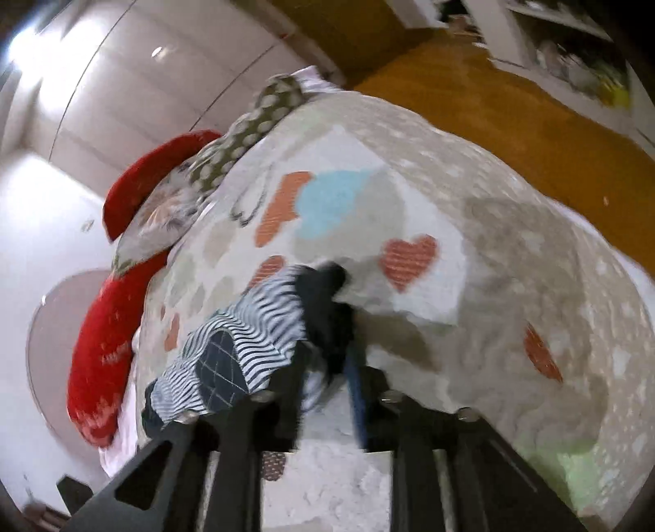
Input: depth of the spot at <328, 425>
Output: 15.3 cm.
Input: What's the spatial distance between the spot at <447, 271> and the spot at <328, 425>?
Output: 12.9 cm.
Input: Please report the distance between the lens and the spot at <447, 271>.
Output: 14.6 cm.
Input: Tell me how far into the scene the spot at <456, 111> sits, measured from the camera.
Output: 88.7 cm.
